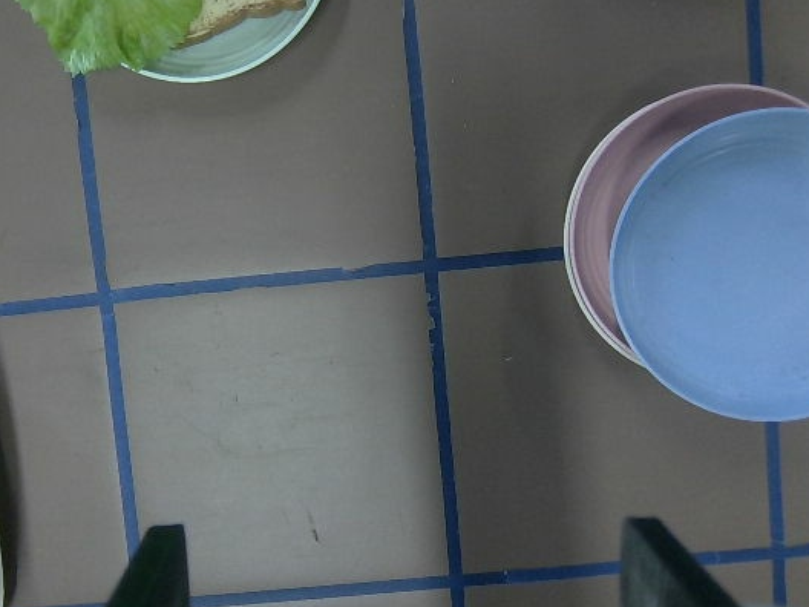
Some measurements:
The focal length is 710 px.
[request] how far in front of the tool tip is the pink plate at x=635, y=144, along the approach
Give it in cm. Leave out the unit.
[reply] 35.1
[request] Does the pink plate at x=635, y=144 lie on the left-hand or right-hand side of the gripper?
[reply] right
[request] State the distance between the gripper fingertips and the light blue plate at x=719, y=259. Give it in cm. Leave out the unit.
[reply] 44.1
[request] how far up or down should you move the gripper, in its own frame, to line up on the pink plate at x=635, y=144 (cm)?
[reply] 11.4 up
